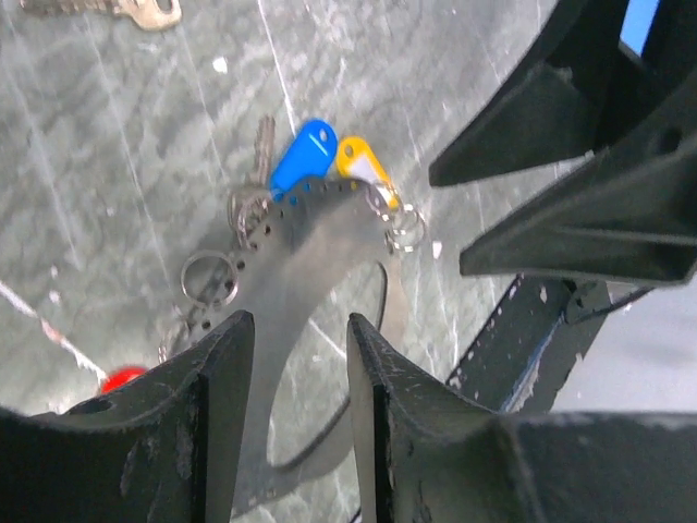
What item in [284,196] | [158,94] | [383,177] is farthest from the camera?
[383,177]

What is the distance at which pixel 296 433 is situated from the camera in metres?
0.23

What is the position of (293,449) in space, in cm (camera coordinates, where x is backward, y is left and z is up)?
(-23.0, 2.7, -9.3)

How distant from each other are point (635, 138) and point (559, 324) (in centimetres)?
26.1

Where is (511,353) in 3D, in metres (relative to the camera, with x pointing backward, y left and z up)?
(-0.346, -0.117, -0.066)

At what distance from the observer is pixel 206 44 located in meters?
0.19

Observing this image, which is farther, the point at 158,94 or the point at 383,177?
the point at 383,177

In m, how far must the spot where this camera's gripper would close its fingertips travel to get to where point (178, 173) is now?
0.08

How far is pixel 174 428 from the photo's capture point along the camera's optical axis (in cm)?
7.0

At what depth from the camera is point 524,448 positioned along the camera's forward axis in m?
0.03

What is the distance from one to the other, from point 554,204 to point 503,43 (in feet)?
0.65

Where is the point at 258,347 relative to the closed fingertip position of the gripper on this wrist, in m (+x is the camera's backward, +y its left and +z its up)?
(-0.064, 0.025, -0.021)

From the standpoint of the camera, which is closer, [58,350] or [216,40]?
[58,350]

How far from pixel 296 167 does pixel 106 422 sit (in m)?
0.16

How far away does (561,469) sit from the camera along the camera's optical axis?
3.2 centimetres

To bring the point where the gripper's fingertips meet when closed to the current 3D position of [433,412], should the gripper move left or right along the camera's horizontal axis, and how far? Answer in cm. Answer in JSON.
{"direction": "right", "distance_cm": 2.9}

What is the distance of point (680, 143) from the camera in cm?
14.0

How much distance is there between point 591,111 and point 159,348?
210 mm

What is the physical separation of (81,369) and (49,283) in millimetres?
34

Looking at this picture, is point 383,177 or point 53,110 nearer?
point 53,110

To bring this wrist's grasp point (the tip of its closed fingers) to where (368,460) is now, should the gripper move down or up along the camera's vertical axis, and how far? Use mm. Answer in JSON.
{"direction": "down", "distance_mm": 21}

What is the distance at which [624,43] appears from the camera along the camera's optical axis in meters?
0.19

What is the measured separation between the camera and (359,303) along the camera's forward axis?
25.1cm

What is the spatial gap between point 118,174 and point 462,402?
148 mm

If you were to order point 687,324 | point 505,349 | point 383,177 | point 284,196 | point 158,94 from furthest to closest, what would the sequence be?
point 687,324 > point 505,349 > point 383,177 > point 284,196 > point 158,94

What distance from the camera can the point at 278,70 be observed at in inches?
8.25

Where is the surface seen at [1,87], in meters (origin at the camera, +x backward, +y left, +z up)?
(-0.144, 0.113, 0.057)
